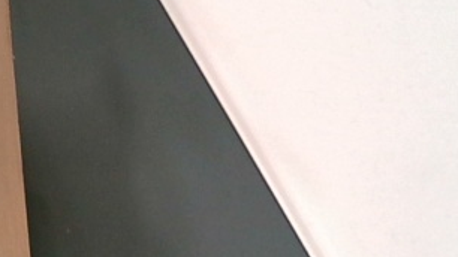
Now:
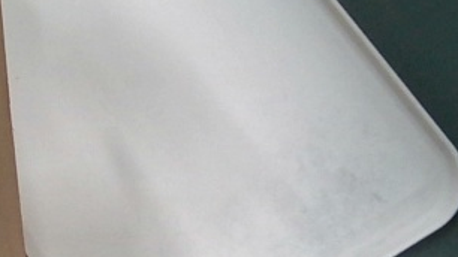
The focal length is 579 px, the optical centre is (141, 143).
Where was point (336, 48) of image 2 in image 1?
out of view
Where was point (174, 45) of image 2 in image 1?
out of view
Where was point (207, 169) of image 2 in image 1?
out of view
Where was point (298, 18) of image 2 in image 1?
out of view
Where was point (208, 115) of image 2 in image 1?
out of view
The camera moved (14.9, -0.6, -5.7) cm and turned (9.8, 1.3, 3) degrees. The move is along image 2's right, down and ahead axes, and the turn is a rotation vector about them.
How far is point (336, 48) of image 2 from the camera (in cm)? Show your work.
In image 1: out of view, so can't triangulate
Depth by eye: about 36.6 cm
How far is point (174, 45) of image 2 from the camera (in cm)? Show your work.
In image 1: out of view, so can't triangulate
Depth by eye: about 39.7 cm
